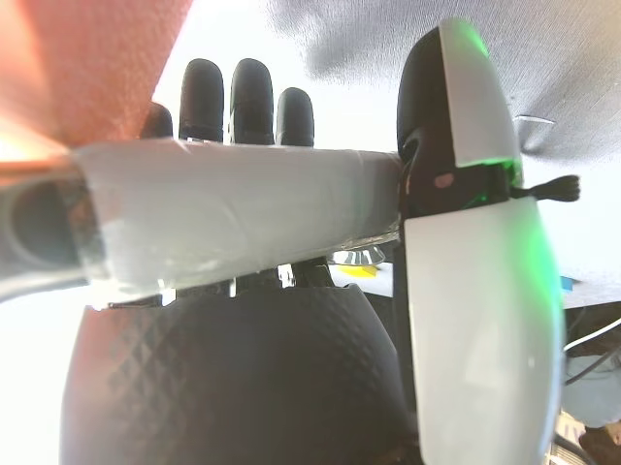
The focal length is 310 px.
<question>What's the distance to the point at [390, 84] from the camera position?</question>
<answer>Roughly 13.9 cm from the viewpoint.</answer>
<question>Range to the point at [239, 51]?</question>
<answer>Its depth is about 13.9 cm.</answer>
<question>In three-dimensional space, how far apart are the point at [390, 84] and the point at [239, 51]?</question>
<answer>I'd say 7.1 cm.</answer>
